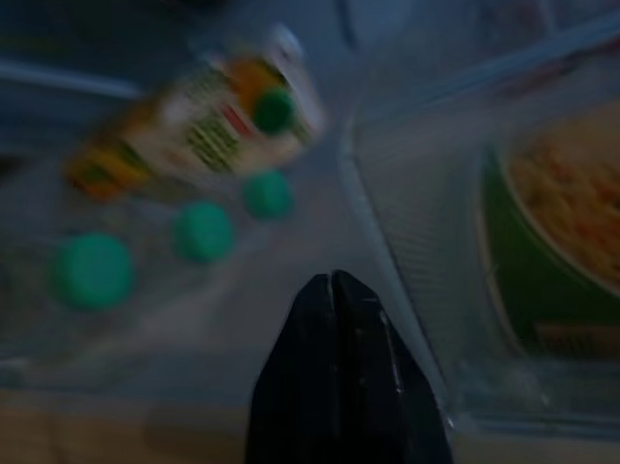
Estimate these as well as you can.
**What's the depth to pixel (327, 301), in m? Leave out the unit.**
0.09

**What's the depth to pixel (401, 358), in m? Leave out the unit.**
0.08

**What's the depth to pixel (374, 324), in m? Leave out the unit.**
0.08

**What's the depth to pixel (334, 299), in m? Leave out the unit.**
0.09

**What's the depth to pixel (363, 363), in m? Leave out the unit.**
0.07

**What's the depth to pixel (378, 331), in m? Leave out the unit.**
0.08

